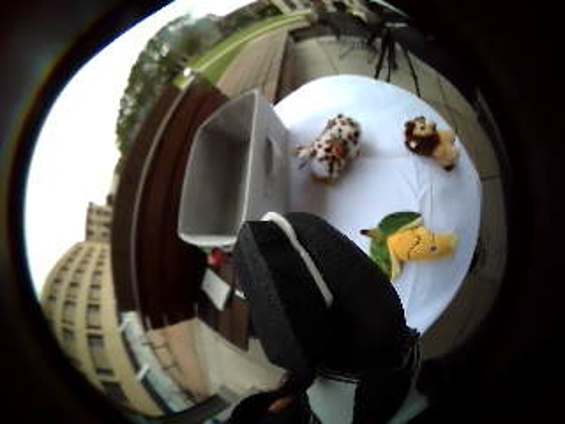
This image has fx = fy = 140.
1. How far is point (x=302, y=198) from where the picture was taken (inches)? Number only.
12.2
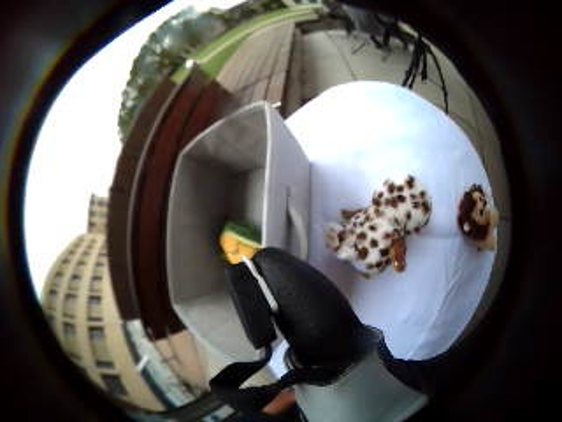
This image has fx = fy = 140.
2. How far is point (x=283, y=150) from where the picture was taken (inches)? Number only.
6.9
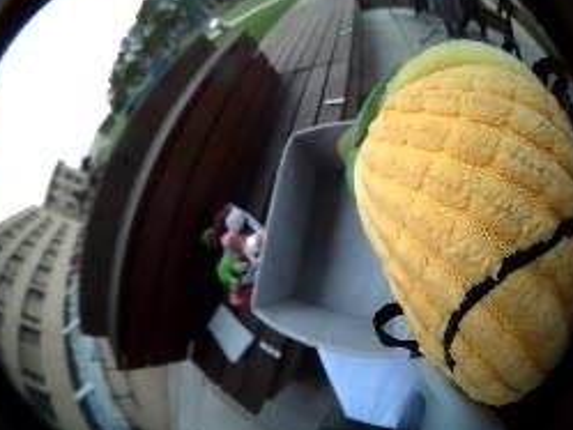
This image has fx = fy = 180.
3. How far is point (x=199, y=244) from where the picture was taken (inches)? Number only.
36.3
